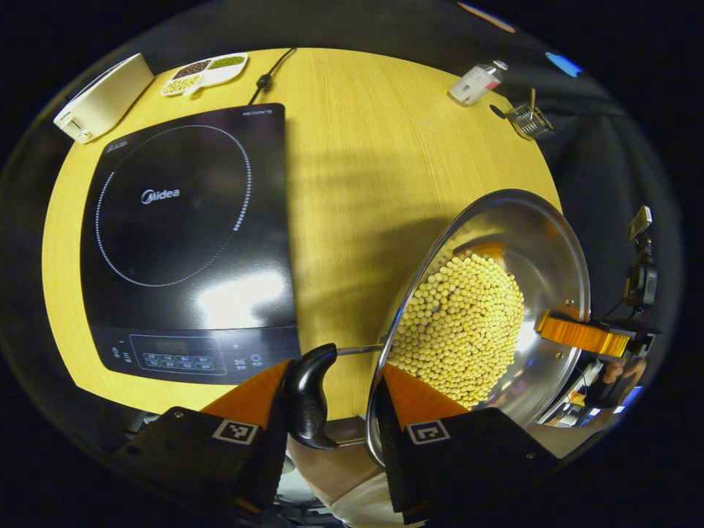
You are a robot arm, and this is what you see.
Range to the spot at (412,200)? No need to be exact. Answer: 297 mm.
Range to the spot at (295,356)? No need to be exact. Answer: 210 mm.
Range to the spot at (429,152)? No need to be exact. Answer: 312 mm.
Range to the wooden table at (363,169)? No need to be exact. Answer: 283 mm.
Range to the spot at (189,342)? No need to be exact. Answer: 181 mm.
